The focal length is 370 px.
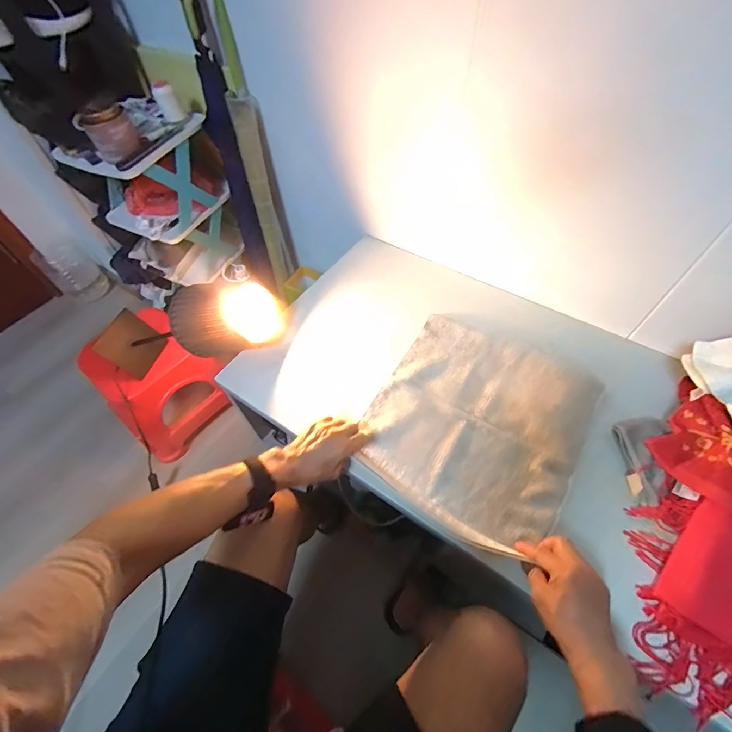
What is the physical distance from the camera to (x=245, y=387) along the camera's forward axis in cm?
64.8

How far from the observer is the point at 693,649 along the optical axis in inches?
17.02

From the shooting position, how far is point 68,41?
2.321ft

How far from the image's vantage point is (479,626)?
1.437 ft

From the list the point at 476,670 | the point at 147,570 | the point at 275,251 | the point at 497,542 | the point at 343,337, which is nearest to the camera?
the point at 147,570

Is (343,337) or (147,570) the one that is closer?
(147,570)

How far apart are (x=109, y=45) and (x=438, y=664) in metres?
1.310

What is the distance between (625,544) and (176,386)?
947 mm

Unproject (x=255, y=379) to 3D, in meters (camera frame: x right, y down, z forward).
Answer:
(-0.199, 0.024, 0.657)

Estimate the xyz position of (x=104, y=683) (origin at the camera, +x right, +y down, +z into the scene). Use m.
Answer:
(-0.549, 0.668, 0.769)

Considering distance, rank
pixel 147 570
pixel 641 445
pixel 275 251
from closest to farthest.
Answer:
1. pixel 147 570
2. pixel 641 445
3. pixel 275 251

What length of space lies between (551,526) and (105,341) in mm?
953

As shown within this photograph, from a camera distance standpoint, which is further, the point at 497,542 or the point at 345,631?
the point at 345,631

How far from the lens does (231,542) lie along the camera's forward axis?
478 mm

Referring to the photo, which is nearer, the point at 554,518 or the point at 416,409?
the point at 554,518

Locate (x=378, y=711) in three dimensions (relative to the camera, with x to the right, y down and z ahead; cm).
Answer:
(1.5, 41.6, 44.0)

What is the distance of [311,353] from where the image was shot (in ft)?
2.345

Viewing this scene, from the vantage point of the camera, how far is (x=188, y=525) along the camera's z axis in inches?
14.81

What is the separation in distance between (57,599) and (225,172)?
891mm

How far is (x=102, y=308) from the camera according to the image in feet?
4.302

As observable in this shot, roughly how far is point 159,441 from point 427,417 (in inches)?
28.59

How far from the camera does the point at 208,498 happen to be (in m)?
0.398

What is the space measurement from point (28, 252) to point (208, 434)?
0.830 metres
